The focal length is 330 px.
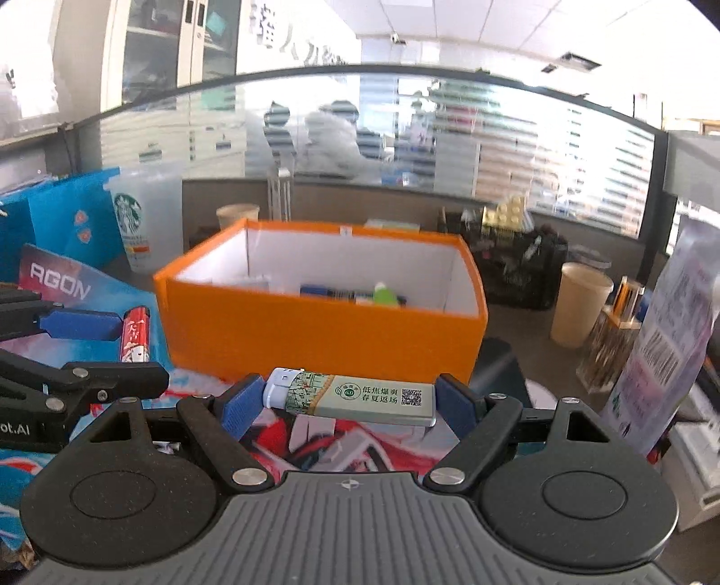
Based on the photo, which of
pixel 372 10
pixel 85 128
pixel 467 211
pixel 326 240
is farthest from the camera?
pixel 372 10

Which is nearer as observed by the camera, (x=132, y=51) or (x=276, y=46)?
(x=132, y=51)

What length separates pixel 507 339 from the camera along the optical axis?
15.14 inches

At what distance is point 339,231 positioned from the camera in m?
0.413

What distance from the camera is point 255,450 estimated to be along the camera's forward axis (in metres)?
0.236

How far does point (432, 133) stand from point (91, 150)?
0.946 m

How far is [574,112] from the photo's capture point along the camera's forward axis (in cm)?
39.6

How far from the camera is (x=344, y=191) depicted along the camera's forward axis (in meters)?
0.571

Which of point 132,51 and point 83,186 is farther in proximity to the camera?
point 132,51

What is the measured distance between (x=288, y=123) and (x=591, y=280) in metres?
0.555

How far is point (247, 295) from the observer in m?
0.248

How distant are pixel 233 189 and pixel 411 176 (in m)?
0.349

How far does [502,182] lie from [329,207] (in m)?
0.307

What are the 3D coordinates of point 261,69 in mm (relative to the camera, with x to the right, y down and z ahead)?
(-639, -1720, 2030)

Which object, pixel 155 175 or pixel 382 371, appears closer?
pixel 382 371

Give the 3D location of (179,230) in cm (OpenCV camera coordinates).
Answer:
(-30.4, -12.4, 54.8)

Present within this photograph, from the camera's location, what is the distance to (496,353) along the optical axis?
1.165 feet

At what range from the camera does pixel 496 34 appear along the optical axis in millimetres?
2953

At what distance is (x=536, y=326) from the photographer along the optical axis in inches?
16.32

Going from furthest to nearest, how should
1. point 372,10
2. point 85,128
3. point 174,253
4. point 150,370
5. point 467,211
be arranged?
point 372,10, point 85,128, point 174,253, point 467,211, point 150,370

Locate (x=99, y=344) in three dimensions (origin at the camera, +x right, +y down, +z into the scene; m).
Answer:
(-0.307, 0.056, 0.332)

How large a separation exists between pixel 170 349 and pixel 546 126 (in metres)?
0.615

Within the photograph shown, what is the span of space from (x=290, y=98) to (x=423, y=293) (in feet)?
1.375
